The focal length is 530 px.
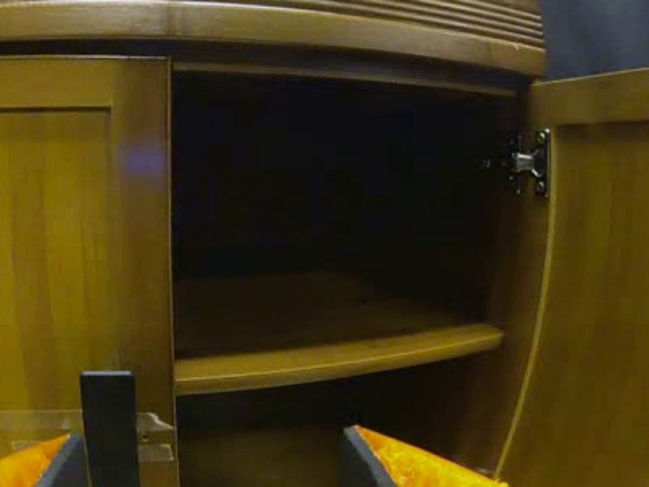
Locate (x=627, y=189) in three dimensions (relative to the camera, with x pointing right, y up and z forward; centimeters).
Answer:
(19.8, 3.5, 29.1)

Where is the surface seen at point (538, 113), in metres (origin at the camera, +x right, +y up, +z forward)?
(0.159, 0.102, 0.342)

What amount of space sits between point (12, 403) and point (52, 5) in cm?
26.1

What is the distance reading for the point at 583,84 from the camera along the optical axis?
0.993ft

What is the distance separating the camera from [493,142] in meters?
0.386

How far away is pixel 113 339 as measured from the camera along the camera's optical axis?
0.271 metres

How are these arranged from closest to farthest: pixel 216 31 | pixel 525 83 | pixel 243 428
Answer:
pixel 216 31 → pixel 525 83 → pixel 243 428

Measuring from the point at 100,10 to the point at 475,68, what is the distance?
24.5 cm

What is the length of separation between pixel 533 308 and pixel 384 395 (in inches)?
11.38

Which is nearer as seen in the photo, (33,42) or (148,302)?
(33,42)

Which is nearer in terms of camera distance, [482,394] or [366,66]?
[366,66]

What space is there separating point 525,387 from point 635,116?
0.234 metres

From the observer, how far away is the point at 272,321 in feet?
1.336

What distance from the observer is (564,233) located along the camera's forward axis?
33.8 centimetres

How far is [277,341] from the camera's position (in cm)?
36.0

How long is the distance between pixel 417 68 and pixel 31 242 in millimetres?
263

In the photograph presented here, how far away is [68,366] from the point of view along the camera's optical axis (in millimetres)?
263

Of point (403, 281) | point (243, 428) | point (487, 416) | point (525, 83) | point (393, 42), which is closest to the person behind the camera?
point (393, 42)

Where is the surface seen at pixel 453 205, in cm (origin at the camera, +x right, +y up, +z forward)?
(11.4, 3.6, 44.4)

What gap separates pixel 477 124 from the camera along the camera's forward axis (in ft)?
1.319

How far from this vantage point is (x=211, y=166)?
0.592 metres

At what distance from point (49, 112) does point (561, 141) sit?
32.4 cm

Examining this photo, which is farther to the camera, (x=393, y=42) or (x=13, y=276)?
(x=393, y=42)
